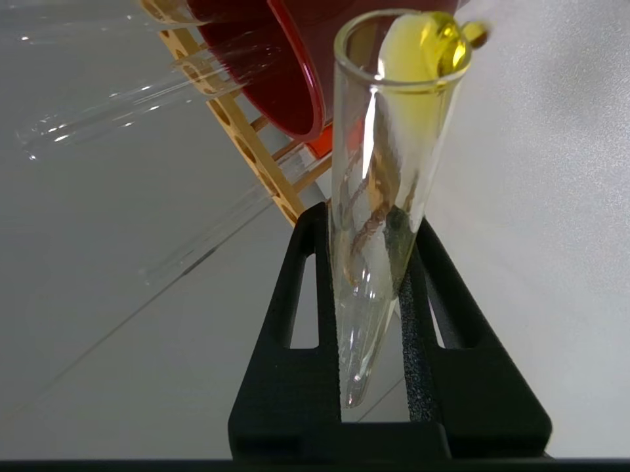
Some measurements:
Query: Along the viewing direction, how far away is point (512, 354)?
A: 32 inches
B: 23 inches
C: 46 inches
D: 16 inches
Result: D
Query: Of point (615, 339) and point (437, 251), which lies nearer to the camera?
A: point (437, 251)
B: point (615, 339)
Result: A
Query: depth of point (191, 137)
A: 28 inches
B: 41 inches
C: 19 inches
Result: C
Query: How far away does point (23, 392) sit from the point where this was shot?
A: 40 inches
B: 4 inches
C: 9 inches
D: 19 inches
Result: D
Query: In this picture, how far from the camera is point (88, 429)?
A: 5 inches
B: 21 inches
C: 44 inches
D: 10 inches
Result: B
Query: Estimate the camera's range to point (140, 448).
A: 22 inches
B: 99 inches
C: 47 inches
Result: A
